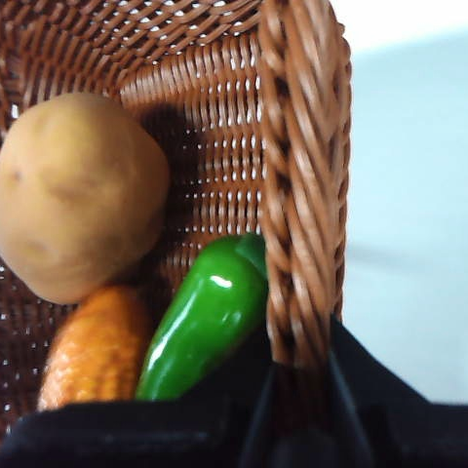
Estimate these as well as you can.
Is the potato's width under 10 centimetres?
yes
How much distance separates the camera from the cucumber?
13.3 centimetres
